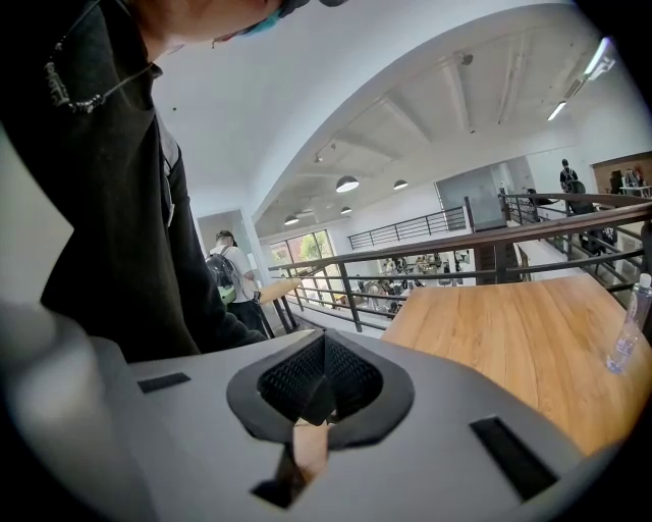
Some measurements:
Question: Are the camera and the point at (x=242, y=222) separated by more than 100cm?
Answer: Yes.

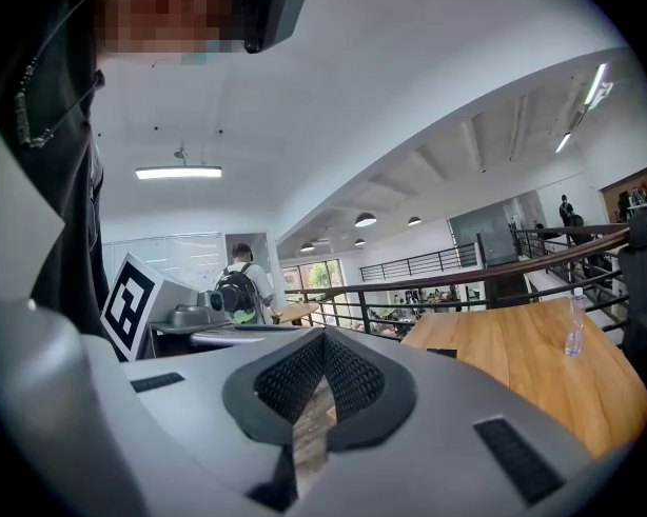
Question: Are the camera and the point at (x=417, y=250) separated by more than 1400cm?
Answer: No.

